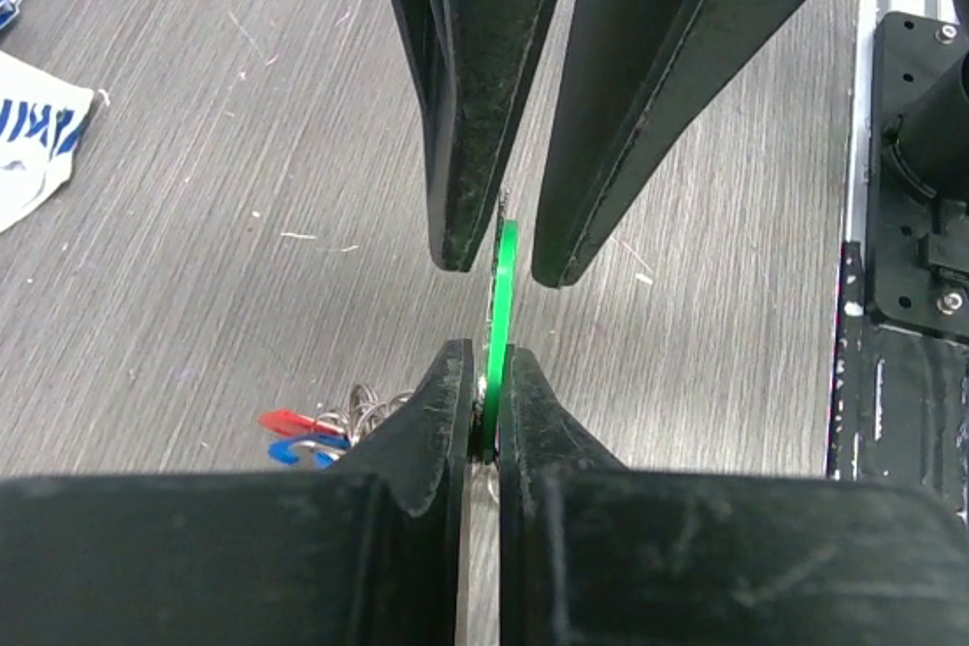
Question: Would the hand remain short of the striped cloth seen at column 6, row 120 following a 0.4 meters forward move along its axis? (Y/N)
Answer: N

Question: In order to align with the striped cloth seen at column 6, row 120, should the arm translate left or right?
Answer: left

